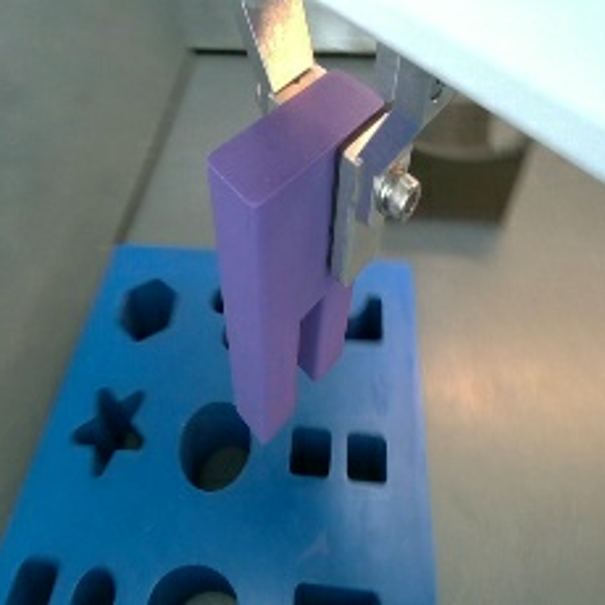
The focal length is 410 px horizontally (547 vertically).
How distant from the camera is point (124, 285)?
0.302m

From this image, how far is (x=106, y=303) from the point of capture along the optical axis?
29.4 cm

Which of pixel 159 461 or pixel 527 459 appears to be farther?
pixel 527 459

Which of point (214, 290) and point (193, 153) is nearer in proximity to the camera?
point (214, 290)

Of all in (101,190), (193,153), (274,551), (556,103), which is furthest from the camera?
(193,153)

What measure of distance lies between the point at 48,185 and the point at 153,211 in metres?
0.097

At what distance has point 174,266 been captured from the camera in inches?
12.24

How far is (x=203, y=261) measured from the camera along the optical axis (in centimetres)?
31.3

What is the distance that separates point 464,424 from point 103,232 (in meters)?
0.339

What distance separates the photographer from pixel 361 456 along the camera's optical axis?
0.848ft

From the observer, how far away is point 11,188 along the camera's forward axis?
1.053 ft

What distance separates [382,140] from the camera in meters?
0.119

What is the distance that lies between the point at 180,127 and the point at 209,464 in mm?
327

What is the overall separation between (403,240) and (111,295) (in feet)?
0.837

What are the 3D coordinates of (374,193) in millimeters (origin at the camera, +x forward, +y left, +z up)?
(122, -21, 24)

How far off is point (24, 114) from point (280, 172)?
336 millimetres

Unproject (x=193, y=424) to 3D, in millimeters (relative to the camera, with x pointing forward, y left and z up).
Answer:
(256, 68, -57)

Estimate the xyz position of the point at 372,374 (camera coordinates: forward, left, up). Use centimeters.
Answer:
(26.3, -4.4, -3.5)

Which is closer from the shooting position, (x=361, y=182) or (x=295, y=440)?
(x=361, y=182)

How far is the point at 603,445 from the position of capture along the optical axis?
0.290 m

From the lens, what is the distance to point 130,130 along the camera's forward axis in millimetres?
448

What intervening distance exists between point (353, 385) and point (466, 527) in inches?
4.05

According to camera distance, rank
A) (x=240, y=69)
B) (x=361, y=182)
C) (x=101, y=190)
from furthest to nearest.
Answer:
(x=240, y=69) > (x=101, y=190) > (x=361, y=182)
